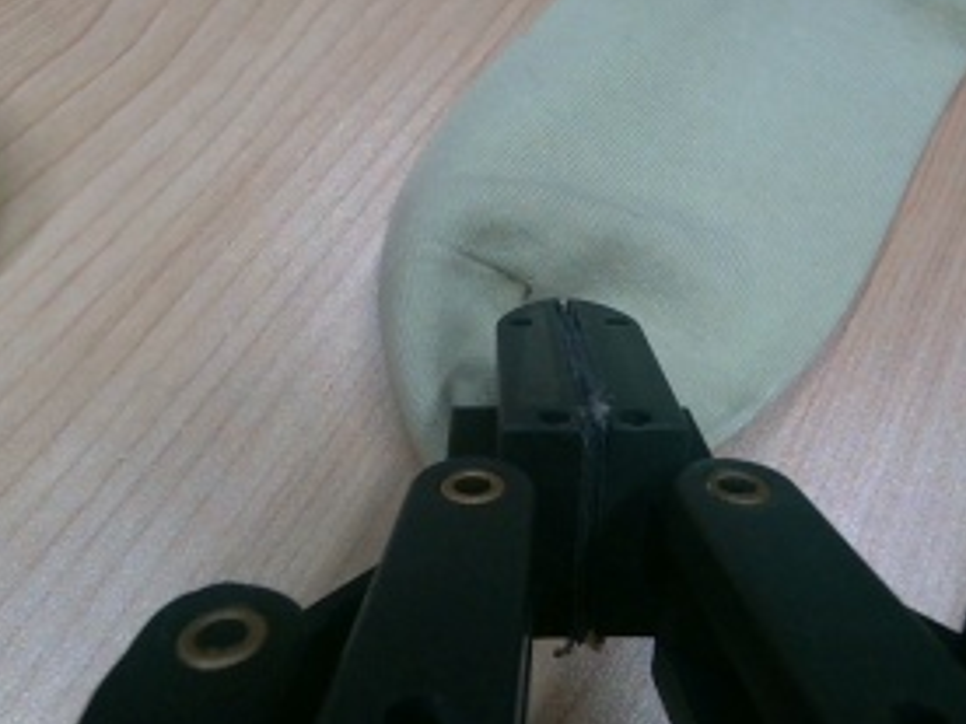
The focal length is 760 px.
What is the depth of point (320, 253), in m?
0.125
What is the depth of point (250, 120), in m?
0.138
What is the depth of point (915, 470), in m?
0.112
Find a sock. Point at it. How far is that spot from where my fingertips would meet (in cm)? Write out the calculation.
Where the fingertips would meet: at (555, 393), depth ≈ 11.4 cm
Sock: at (663, 173), depth ≈ 13.1 cm
Forward = object depth - fingertip depth = 13.1 - 11.4 = 1.7 cm
Right of the fingertips ≈ 2.0 cm
Down from the fingertips ≈ -3.7 cm
Straight-line distance = √(forward² + right² + down²) = √(1.7² + 2.0² + (-3.7)²) = 4.5 cm
